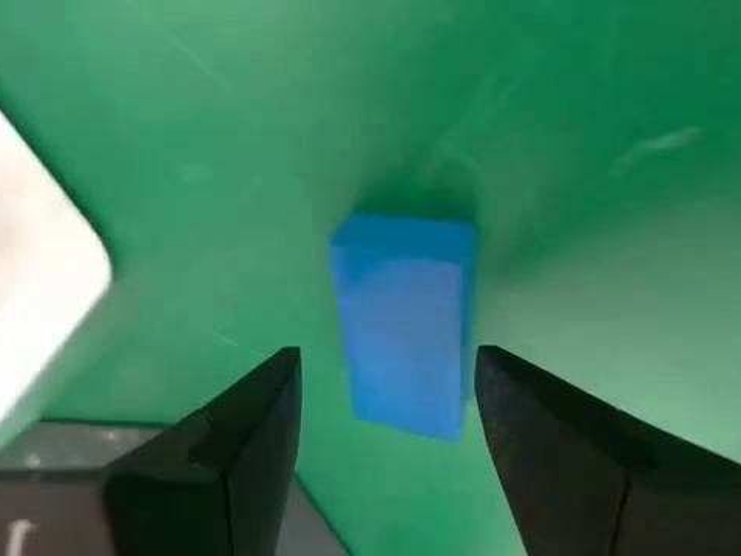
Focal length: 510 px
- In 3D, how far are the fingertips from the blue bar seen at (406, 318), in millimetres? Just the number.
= 12
